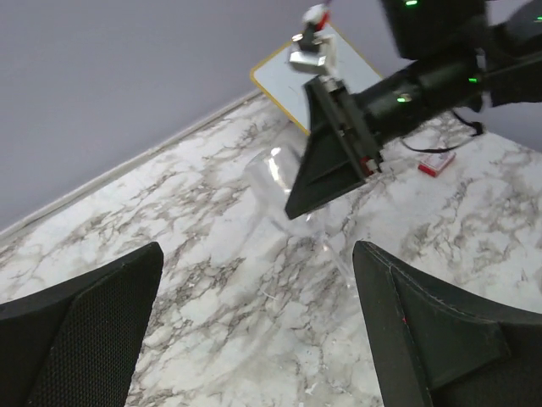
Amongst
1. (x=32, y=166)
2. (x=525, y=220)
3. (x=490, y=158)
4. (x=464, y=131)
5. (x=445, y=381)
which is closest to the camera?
(x=445, y=381)

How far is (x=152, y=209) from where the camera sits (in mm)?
604

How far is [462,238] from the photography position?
0.522 metres

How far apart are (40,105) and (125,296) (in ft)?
1.900

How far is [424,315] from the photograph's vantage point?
8.2cm

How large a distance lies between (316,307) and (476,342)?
421 millimetres

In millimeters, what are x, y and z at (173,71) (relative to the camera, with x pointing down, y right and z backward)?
(-277, -205, -672)

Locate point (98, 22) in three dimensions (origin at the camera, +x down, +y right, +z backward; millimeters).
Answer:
(-301, -286, -534)

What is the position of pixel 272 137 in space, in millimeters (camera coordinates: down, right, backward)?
(-150, -4, -712)

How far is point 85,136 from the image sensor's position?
2.027 feet

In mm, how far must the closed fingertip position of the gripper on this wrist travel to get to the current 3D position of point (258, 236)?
403

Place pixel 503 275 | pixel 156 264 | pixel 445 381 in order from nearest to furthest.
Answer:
pixel 445 381 → pixel 156 264 → pixel 503 275

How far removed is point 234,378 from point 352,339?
0.160m

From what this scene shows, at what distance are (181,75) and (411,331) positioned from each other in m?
0.714

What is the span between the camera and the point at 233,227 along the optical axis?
1.856 feet

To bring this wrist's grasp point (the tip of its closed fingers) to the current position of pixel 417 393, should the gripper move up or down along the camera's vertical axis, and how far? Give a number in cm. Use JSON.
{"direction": "down", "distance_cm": 3.0}

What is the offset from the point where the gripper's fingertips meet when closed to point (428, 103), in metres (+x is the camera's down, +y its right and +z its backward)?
(-0.112, 0.144, -0.144)

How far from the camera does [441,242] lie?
0.521m

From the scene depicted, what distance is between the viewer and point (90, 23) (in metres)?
0.527

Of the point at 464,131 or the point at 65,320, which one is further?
the point at 464,131

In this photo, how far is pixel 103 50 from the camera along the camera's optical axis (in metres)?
0.561

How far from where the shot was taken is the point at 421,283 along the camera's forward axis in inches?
3.70

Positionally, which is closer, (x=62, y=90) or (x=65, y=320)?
(x=65, y=320)

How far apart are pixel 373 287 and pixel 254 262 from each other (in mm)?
406

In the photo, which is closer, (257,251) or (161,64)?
(257,251)

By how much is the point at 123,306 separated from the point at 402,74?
0.975ft

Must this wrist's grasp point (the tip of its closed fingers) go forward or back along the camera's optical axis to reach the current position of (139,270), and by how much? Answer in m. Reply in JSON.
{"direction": "back", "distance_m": 0.027}
